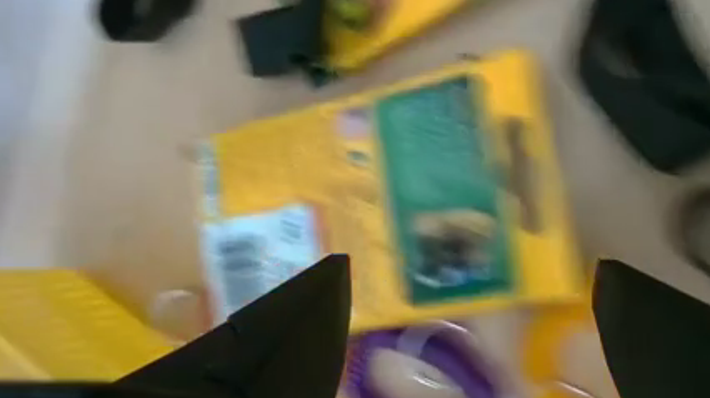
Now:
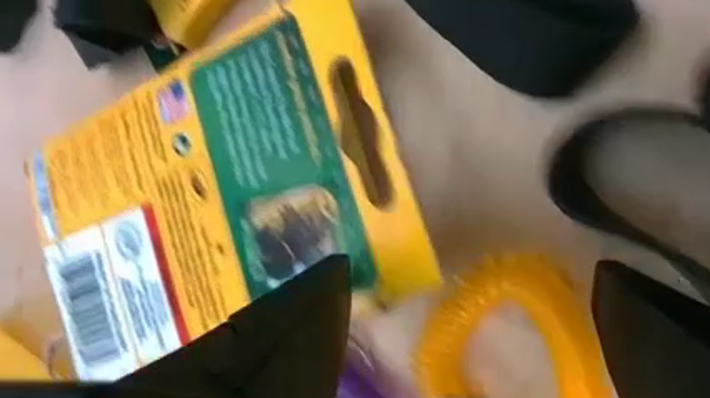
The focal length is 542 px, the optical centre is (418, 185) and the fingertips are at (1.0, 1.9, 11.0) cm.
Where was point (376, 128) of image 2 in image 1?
[537, 175]
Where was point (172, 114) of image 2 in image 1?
[352, 133]
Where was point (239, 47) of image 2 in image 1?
[422, 91]
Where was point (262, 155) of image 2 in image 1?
[432, 179]
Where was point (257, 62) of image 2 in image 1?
[439, 106]
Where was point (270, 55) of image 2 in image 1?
[452, 103]
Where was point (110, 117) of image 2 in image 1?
[289, 125]
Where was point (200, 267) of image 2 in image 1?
[361, 259]
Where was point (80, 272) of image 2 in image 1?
[239, 249]
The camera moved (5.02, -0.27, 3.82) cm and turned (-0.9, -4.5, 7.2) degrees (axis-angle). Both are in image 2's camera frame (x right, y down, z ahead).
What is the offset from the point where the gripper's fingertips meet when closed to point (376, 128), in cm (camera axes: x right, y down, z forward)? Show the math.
In image 1: (537, 175)
Lens distortion: small
With the camera's turn undone = (537, 175) rotated by (0.9, 4.5, -7.2) degrees = (580, 148)
Disparity in x = 580 - 376 = 204 px
Pixels from centre = 580 - 418 = 162 px
Depth = (focal length * move right - pixels from centre * move ahead) / disparity = (542 * 5.02 - 162 * 3.82) / 204 = (2720.84 - 618.84) / 204 = 2102 / 204 = 10.3 cm
Right of the camera = (x - centre x) * depth / focal length = (376 - 418) * 10.3 / 542 = -0.8 cm
Down from the camera = (y - centre y) * depth / focal length = (128 - 185) * 10.3 / 542 = -1.1 cm
From the fingertips = (right, down, depth) - fingertips = (-0.8, -1.1, 10.3) - (1.0, 1.9, 11.0) = (-1.8, -3.0, -0.7) cm
Is that point where the fingertips would close? no
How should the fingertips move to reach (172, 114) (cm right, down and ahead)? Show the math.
In image 1: (352, 133)
Lens distortion: small
With the camera's turn undone = (352, 133) rotated by (0.9, 4.5, -7.2) degrees = (388, 131)
Disparity in x = 388 - 172 = 216 px
Pixels from centre = 388 - 418 = -30 px
Depth = (focal length * move right - pixels from centre * move ahead) / disparity = (542 * 5.02 - (-30) * 3.82) / 216 = (2720.84 - (-114.6)) / 216 = 2835.44 / 216 = 13.1 cm
Right of the camera = (x - centre x) * depth / focal length = (172 - 418) * 13.1 / 542 = -5.9 cm
Down from the camera = (y - centre y) * depth / focal length = (114 - 185) * 13.1 / 542 = -1.7 cm
From the fingertips = (right, down, depth) - fingertips = (-5.9, -1.7, 13.1) - (1.0, 1.9, 11.0) = (-6.9, -3.6, 2.1) cm
Is that point where the fingertips would close? no
